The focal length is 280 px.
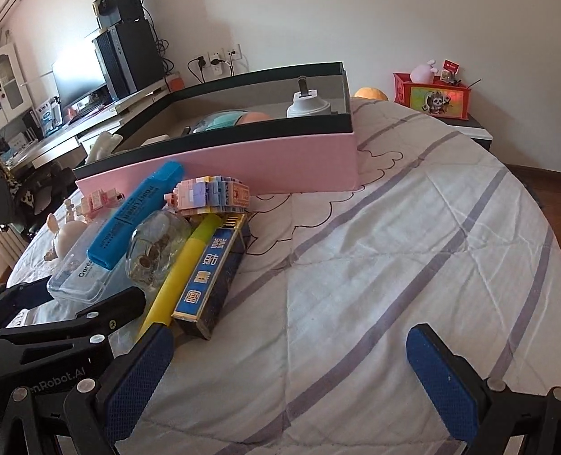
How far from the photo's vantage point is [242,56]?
118.5 cm

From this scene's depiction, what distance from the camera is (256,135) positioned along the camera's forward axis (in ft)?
0.603

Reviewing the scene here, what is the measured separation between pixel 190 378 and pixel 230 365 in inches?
0.84

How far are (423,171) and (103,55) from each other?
53.89 inches

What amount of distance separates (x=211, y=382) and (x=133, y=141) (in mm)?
325

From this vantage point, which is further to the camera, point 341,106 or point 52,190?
point 52,190

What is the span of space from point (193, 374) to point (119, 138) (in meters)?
0.243

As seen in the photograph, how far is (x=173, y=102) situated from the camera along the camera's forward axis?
0.398 meters

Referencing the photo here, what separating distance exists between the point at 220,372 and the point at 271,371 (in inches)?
0.95

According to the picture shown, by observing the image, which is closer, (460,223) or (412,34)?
(460,223)

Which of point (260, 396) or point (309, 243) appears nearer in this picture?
point (260, 396)

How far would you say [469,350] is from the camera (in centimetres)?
9.3

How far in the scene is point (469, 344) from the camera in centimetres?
9.5

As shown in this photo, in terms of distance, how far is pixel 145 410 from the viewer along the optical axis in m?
0.100

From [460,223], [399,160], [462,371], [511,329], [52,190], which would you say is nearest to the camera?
[462,371]

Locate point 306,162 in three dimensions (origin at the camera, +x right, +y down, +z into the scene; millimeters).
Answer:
(18, -45, 190)

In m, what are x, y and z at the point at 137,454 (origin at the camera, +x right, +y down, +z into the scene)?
(-0.067, 0.101, 0.082)

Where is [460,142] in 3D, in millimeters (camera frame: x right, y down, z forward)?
(178, -89, 227)

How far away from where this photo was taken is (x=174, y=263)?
0.149 m

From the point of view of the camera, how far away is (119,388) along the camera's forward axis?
0.062m

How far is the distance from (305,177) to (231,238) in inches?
2.93

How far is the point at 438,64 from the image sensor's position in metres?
1.015

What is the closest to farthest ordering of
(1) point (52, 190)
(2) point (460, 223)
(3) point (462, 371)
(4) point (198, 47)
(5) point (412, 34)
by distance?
1. (3) point (462, 371)
2. (2) point (460, 223)
3. (5) point (412, 34)
4. (4) point (198, 47)
5. (1) point (52, 190)
